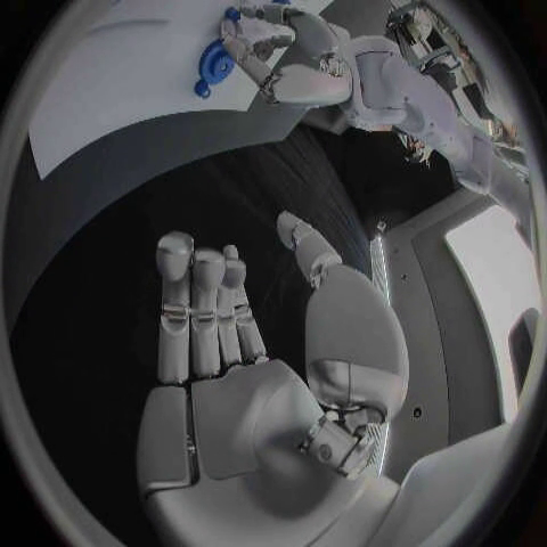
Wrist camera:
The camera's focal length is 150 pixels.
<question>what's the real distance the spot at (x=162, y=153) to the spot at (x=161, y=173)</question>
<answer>around 4.7 cm</answer>
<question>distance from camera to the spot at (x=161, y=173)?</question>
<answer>around 24.0 cm</answer>
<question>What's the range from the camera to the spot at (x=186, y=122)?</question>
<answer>around 19.4 cm</answer>
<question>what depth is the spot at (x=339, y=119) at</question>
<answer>around 97.6 cm</answer>
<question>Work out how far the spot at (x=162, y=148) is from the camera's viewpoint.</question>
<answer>around 19.6 cm</answer>
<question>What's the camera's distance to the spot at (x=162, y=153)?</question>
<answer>around 20.4 cm</answer>
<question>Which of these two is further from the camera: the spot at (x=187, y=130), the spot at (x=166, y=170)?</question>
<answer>the spot at (x=166, y=170)</answer>
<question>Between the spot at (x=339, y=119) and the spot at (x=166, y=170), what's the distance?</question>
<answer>around 139.5 cm</answer>
